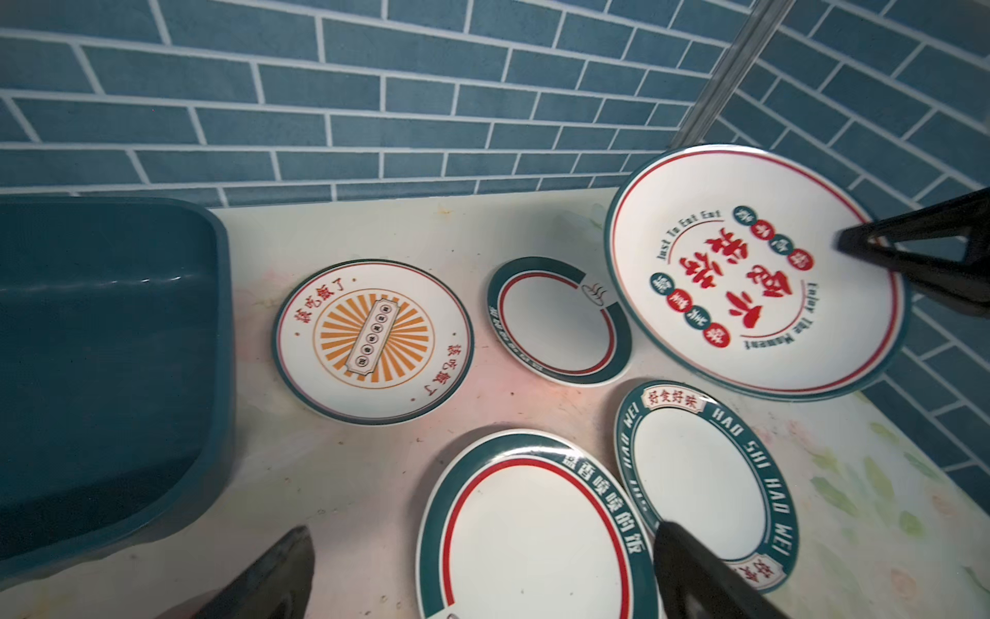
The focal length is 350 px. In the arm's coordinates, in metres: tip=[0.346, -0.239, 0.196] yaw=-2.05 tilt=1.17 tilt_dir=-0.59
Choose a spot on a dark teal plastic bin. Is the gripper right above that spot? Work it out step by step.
Dark teal plastic bin: at (115, 269)
Spot straight below the gripper: (404, 604)
Offset right in the image ≈ -0.275 m
Offset up in the image ≈ 0.212 m
Image right, in the arm's axes = (cos(yaw), sin(yaw)) = (cos(-2.05), sin(-2.05)) = (-0.461, -0.887)
Image up, in the arm's axes = (-sin(yaw), cos(yaw)) = (0.887, -0.461)
Move = offset right · image right + offset up · image up = -0.275 · (-0.461, -0.887) + 0.212 · (0.887, -0.461) = (0.315, 0.146) m
Target = tip + move = (0.346, -0.239) + (0.315, 0.146) = (0.661, -0.093) m
Length of the move = √(0.315² + 0.146²) = 0.347 m
Lined up (within 0.02 m)? 0.347 ≥ 0.02, so no
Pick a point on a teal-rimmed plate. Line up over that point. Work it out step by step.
Teal-rimmed plate: at (699, 471)
Spot straight below the gripper: (404, 604)
Offset right in the image ≈ 0.273 m
Offset up in the image ≈ 0.101 m
Image right, in the arm's axes = (cos(yaw), sin(yaw)) = (cos(-2.05), sin(-2.05)) = (-0.461, -0.887)
Image up, in the arm's axes = (-sin(yaw), cos(yaw)) = (0.887, -0.461)
Move = offset right · image right + offset up · image up = 0.273 · (-0.461, -0.887) + 0.101 · (0.887, -0.461) = (-0.036, -0.289) m
Target = tip + move = (0.346, -0.239) + (-0.036, -0.289) = (0.310, -0.528) m
Length of the move = √((-0.036)² + (-0.289)²) = 0.291 m
Already lined up (within 0.02 m)? 0.291 ≥ 0.02, so no
